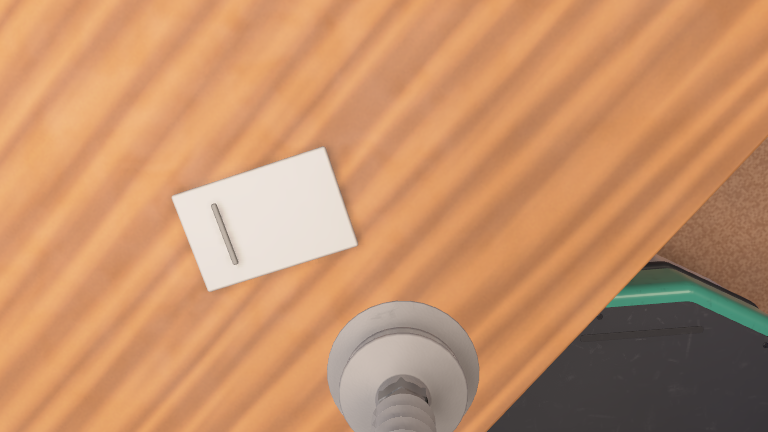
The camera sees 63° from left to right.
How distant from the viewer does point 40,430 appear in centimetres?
35.4

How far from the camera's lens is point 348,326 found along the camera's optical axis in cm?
18.1

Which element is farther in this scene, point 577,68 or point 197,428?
point 197,428

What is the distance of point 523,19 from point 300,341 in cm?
20.3

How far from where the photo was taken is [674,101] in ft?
1.024

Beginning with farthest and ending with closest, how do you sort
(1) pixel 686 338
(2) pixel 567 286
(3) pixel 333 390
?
(1) pixel 686 338 > (2) pixel 567 286 > (3) pixel 333 390

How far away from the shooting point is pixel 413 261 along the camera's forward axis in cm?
33.1

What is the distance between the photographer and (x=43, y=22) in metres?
0.311

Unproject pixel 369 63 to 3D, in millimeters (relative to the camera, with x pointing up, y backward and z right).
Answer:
(76, -312, -7)

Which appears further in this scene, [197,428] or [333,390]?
[197,428]

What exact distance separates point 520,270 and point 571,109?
87 mm

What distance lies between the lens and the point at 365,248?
33.0cm

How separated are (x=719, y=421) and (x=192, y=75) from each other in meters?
0.869

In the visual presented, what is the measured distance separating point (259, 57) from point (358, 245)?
0.108m

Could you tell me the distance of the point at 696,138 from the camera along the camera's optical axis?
1.035ft

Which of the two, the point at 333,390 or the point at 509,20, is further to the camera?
the point at 509,20

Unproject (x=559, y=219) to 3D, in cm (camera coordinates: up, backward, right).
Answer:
(-0.2, -32.5, 9.1)

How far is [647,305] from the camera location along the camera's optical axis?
84.2 cm

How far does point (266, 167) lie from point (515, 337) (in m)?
0.160

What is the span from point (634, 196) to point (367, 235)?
13.9 cm

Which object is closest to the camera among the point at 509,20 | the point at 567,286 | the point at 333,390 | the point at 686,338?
the point at 333,390

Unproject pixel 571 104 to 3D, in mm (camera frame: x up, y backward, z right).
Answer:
(56, -313, 94)

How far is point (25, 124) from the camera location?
1.054ft
